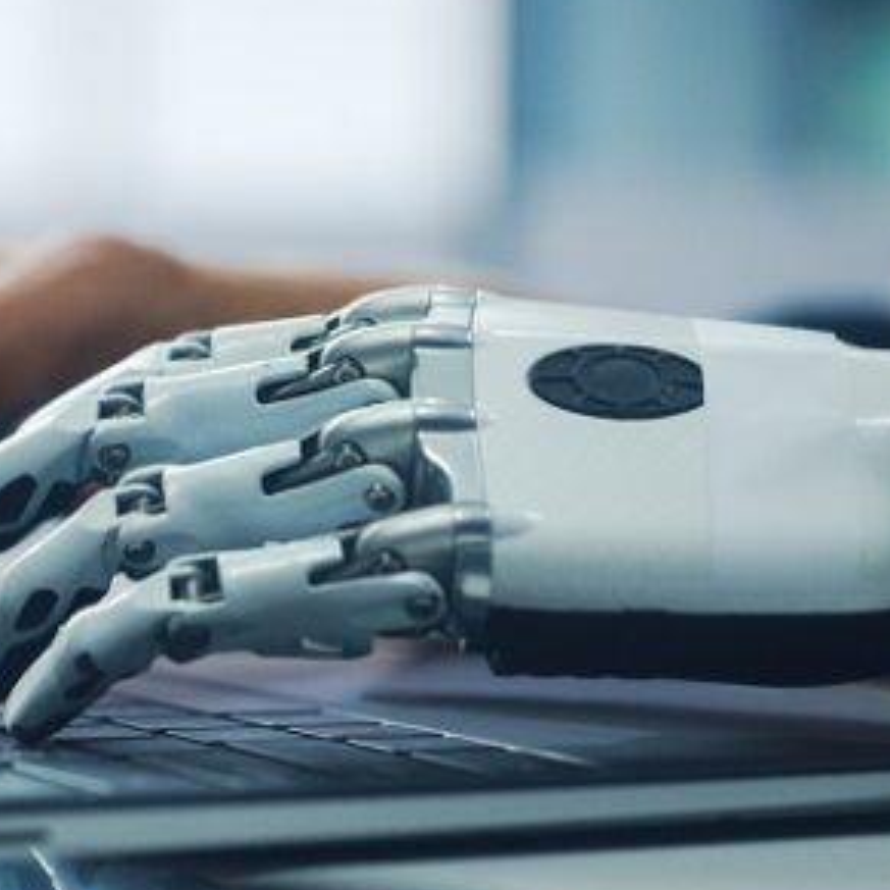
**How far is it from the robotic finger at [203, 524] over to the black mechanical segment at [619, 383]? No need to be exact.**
8cm.

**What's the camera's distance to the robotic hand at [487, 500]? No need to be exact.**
62cm.

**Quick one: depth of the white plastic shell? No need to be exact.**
62cm.

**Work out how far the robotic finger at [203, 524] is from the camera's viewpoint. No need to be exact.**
63cm.

